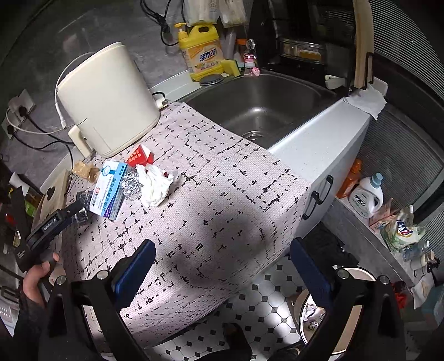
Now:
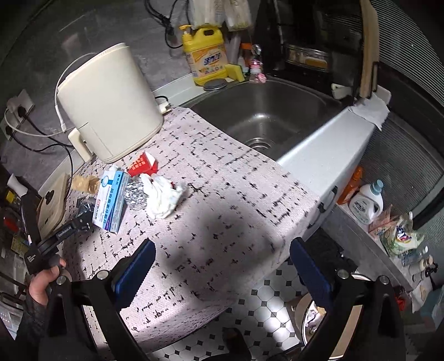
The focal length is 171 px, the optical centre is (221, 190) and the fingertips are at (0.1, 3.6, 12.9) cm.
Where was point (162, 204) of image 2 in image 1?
[154, 192]
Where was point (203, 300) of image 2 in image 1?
[193, 287]
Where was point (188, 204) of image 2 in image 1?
[181, 193]
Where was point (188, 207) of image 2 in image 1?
[181, 195]
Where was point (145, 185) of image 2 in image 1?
[140, 175]
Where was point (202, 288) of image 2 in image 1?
[191, 274]
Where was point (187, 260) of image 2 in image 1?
[177, 245]
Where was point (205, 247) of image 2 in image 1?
[195, 233]
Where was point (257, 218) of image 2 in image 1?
[247, 204]
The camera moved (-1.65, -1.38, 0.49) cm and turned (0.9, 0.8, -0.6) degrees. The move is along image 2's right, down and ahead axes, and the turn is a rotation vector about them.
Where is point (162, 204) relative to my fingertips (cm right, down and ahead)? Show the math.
In image 1: (154, 192)
Lens distortion: too large to triangulate
Estimated depth ≈ 22.7 cm
Right of the camera ≈ -8.3 cm
Down from the camera ≈ 1.9 cm
From the fingertips = (right, down, depth) - fingertips = (-8.3, 1.9, 22.7) - (0.1, 3.6, 12.9) = (-8.4, -1.7, 9.8) cm
Would the fingertips close on that exact spot? no
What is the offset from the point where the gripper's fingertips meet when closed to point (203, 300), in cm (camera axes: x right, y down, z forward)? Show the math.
In image 1: (193, 287)
Lens distortion: too large to triangulate
Estimated depth ≈ 17.5 cm
Right of the camera ≈ -2.2 cm
Down from the camera ≈ 13.4 cm
From the fingertips = (right, down, depth) - fingertips = (-2.2, 13.4, 17.5) - (0.1, 3.6, 12.9) = (-2.3, 9.8, 4.6) cm
Would the fingertips close on that exact spot? no
